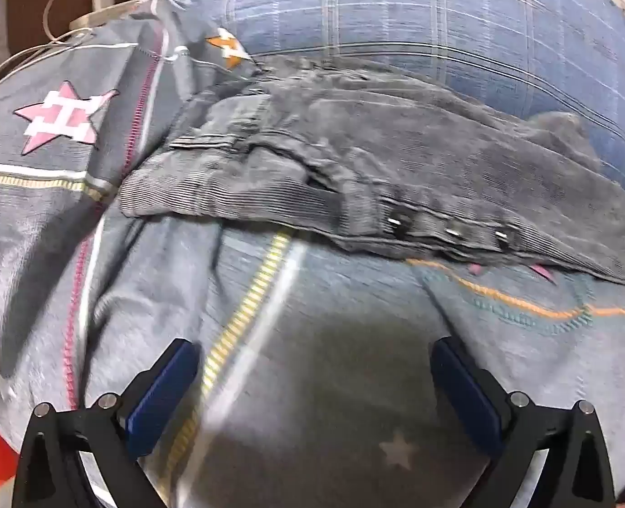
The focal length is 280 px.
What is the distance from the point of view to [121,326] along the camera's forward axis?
0.342ft

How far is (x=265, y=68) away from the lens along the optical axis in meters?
0.363

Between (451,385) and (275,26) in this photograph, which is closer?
(451,385)

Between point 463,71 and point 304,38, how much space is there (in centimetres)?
24.6

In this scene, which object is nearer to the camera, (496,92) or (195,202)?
(195,202)

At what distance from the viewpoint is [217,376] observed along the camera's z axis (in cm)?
9.9

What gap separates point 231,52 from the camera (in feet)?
1.003

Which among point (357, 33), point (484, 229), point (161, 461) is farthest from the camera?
point (357, 33)

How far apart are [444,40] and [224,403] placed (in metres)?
0.487

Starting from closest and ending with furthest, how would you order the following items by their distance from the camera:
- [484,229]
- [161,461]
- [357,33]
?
[161,461] → [484,229] → [357,33]

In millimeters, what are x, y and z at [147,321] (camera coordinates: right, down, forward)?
(-73, 30, 107)

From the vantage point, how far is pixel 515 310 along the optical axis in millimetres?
107

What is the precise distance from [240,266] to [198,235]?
3.0 cm

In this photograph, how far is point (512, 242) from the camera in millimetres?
116

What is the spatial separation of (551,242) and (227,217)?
17.1cm

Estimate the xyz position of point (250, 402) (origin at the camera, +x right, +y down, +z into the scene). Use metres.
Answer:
(-0.024, 0.056, 0.094)

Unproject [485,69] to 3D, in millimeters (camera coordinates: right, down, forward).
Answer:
(267, -290, 303)

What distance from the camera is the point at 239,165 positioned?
0.475 feet

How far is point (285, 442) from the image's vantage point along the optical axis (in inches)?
3.35

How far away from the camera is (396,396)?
0.094 metres

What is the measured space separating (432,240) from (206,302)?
0.106 metres

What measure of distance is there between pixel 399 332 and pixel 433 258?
43mm

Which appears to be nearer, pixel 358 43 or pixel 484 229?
pixel 484 229
